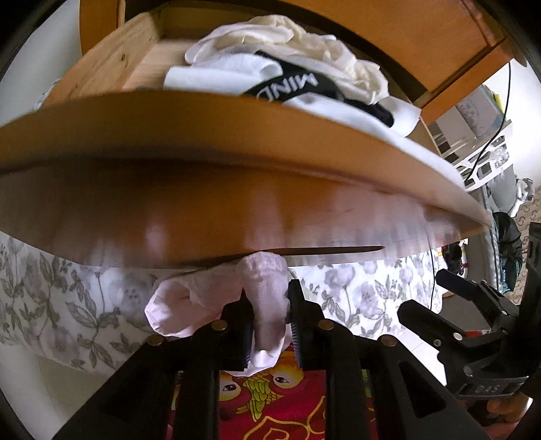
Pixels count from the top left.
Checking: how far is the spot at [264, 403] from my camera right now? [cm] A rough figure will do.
From where the picture was taken, the spot at [264, 403] is about 13 cm away.
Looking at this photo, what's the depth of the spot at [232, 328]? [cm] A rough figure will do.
In this image, the depth of the spot at [232, 328] is roughly 8 cm.
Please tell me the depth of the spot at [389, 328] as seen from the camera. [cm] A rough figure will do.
Seen from the camera, the spot at [389, 328] lies at a depth of 36 cm.
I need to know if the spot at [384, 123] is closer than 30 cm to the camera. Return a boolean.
True
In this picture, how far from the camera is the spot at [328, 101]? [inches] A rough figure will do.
In camera coordinates, the spot at [328, 101] has a depth of 3 in.
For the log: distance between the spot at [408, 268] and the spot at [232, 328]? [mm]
Going straight from the spot at [408, 268] to the spot at [232, 328] covers 507 mm.
